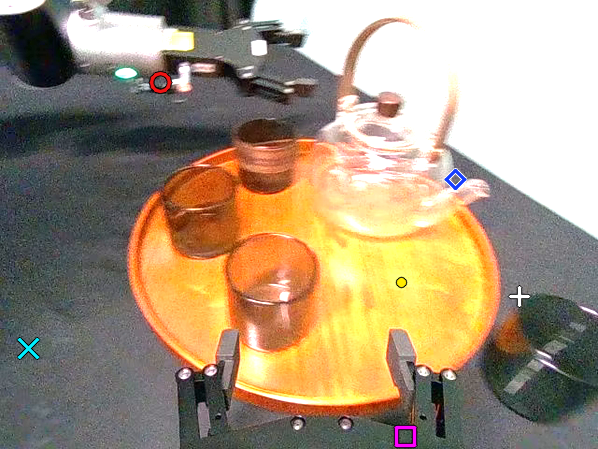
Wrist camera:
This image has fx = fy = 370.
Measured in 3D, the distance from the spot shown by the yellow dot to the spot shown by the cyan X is 296 mm.
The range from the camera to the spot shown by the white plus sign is 329 mm.
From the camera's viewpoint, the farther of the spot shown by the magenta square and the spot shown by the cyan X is the spot shown by the cyan X.
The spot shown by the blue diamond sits 471 mm from the camera.
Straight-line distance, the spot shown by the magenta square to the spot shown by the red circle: 414 mm.
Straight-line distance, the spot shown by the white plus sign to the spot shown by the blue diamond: 190 mm.
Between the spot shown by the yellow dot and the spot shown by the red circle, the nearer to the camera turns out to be the spot shown by the yellow dot.
